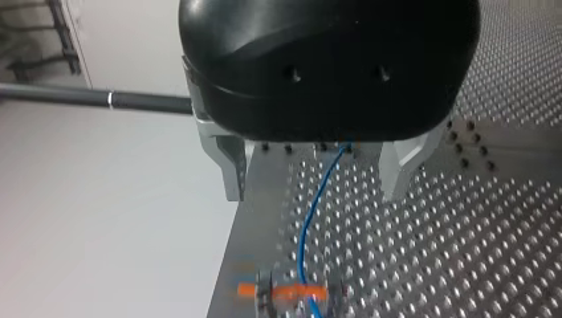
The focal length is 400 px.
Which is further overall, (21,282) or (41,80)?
(41,80)

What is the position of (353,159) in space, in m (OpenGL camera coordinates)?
(0.082, 0.014, -0.488)

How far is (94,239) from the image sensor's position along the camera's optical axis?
128.5 cm

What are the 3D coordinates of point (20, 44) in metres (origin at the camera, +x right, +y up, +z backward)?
(-1.311, 0.630, -1.991)

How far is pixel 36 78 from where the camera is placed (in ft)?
6.875

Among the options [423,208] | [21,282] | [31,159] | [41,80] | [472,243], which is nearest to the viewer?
[472,243]

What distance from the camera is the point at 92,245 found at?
49.79 inches

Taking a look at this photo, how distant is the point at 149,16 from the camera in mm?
1667

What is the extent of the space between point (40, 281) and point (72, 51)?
4.325ft

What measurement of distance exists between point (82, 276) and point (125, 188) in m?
0.391

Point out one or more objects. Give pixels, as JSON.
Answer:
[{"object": "orange clip", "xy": [292, 290]}]

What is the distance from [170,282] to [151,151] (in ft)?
2.204

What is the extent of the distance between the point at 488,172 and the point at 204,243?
0.974m

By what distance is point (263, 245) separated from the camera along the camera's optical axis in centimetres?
37.8

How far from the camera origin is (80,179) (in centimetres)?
151.8

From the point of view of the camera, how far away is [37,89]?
654 millimetres

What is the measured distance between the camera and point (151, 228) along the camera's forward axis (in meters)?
1.324

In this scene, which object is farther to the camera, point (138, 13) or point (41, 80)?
point (41, 80)
